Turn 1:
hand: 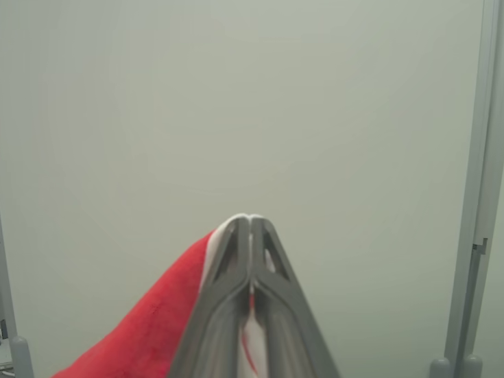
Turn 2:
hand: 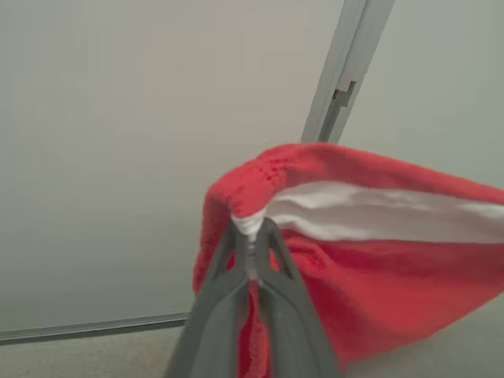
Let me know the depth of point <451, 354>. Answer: 0.256 metres or so.
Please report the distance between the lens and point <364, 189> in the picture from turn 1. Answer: Somewhere near 0.655 metres.
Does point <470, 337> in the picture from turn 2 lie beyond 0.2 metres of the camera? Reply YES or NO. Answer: YES
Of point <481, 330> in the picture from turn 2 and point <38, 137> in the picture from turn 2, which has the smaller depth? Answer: Point <481, 330> in the picture from turn 2.
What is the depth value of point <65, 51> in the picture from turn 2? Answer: The camera is 0.316 metres from point <65, 51> in the picture from turn 2.
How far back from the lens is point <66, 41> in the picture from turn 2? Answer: 0.313 metres.
